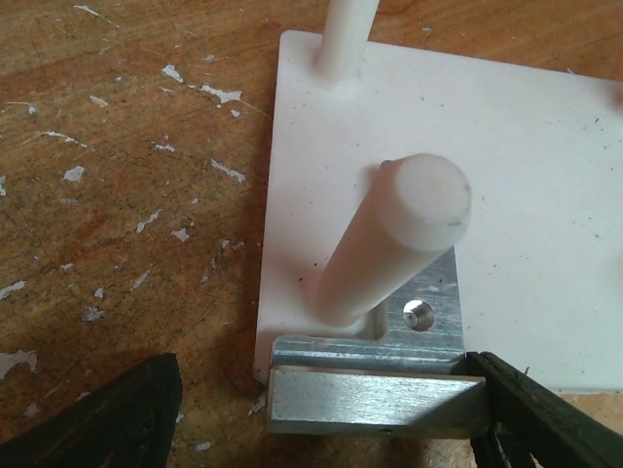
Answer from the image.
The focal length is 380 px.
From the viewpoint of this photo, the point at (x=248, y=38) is 15.2 cm away.
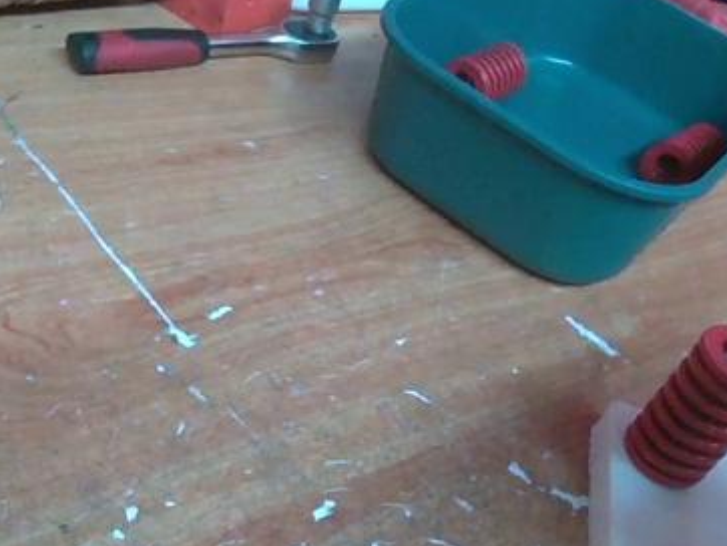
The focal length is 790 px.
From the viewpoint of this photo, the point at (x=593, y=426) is 28.9 cm away.
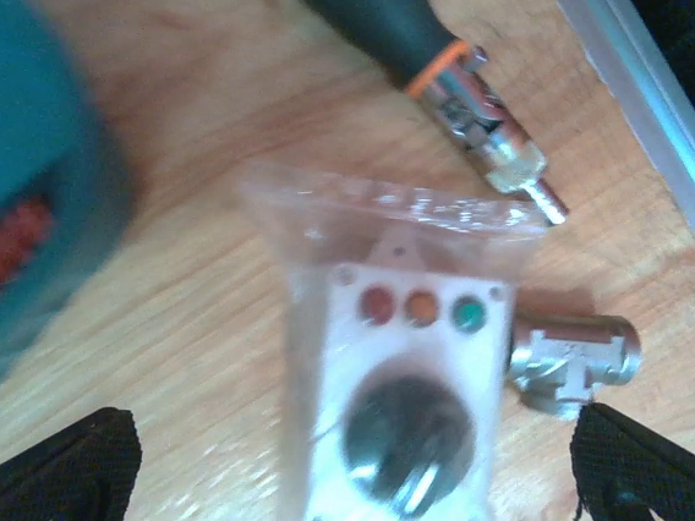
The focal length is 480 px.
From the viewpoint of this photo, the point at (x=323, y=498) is 13.8 cm away.
